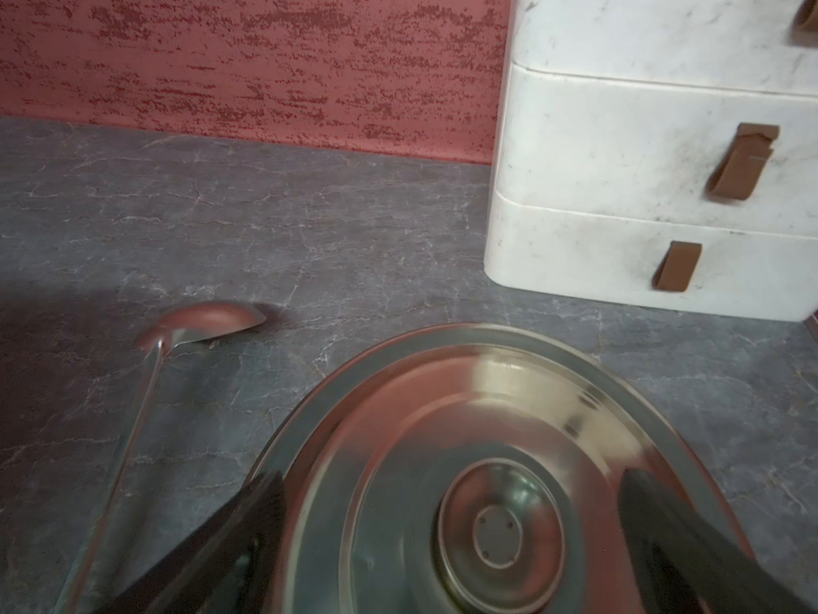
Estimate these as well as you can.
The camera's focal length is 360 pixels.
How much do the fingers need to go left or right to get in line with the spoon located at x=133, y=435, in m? About 0.186 metres left, I think.
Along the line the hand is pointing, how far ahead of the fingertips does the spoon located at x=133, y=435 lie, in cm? That'd be 8.8 centimetres.
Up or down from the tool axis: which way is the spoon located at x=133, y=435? It's down.
